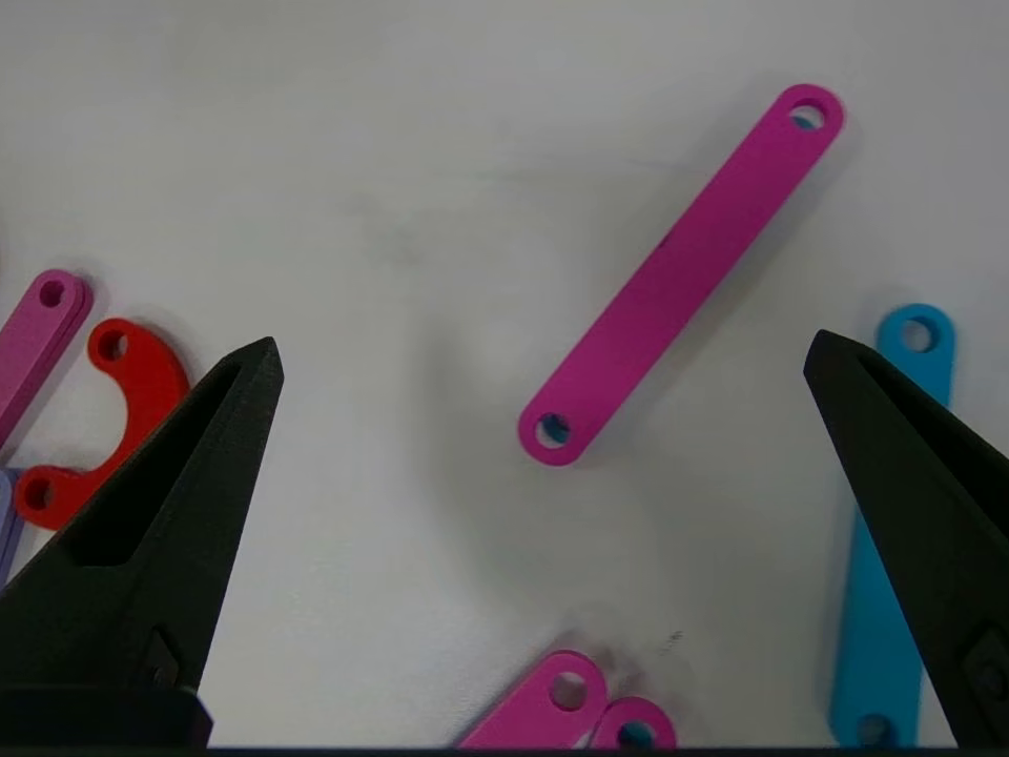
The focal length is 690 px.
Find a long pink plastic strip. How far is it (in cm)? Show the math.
Pixel: (676, 280)
Endpoints: (533, 455), (828, 90)
Apparent size = sqrt((828 - 533)**2 + (455 - 90)**2) = 469 px
Actual size ~ 13.2 cm
Distance = focal length * actual size / apparent size = 690 * 13.2 / 469 = 19.4 cm
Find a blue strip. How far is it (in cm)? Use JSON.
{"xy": [877, 681], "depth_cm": 16.9}
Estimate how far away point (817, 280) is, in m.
0.20
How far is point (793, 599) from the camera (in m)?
0.18
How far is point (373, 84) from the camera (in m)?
0.23
